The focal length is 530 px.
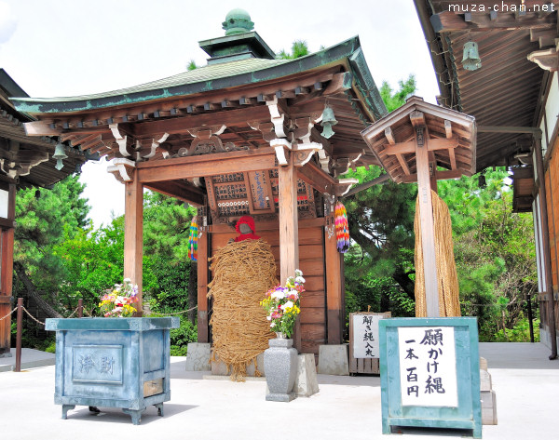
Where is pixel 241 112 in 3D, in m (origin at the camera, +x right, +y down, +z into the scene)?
(-0.54, -1.55, 7.54)

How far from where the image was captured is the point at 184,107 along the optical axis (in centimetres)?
733

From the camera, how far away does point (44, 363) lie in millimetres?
10617

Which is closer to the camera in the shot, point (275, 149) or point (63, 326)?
point (63, 326)

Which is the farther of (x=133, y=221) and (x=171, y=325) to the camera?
(x=133, y=221)

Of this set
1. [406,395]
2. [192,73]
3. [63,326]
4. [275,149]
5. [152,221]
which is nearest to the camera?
[406,395]

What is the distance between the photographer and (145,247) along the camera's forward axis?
14.9 m

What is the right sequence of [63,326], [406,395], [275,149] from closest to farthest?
[406,395] → [63,326] → [275,149]

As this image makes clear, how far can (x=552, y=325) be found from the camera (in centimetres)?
987

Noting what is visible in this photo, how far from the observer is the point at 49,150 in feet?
37.2

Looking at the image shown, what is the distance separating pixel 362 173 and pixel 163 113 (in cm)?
637

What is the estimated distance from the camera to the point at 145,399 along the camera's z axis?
5.38 meters

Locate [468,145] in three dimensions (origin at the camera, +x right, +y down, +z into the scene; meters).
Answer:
(1.91, -0.76, 5.33)

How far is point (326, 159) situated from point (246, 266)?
2.17 m

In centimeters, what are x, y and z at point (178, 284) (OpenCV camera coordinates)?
(-333, 212, 1731)

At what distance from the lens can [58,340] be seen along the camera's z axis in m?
5.71

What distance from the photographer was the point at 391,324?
4840 millimetres

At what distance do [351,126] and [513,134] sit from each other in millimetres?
5469

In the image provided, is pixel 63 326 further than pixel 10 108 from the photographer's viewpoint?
No

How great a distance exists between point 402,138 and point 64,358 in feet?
14.3

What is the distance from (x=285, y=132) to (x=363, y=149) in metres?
2.22

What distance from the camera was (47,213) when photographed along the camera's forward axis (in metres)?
16.9

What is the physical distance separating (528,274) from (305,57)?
14849mm
